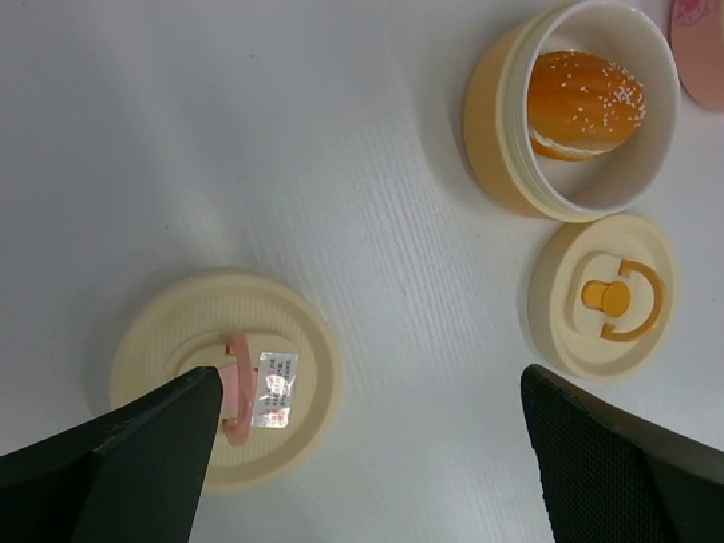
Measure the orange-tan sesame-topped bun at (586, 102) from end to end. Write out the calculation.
True size ~ 5.3 cm
Endpoints: (586, 54), (586, 158)
Apparent size = 158 - 54 = 104 px
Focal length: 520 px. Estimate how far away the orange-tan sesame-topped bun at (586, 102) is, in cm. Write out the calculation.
Depth = focal length * true size / apparent size = 520 * 5.3 / 104 = 26.5 cm
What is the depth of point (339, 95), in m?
0.272
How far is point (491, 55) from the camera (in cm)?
28.0
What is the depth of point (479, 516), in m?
0.353
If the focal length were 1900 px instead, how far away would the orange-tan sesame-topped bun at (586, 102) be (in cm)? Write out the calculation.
Depth = focal length * true size / apparent size = 1900 * 5.3 / 104 = 96.8 cm
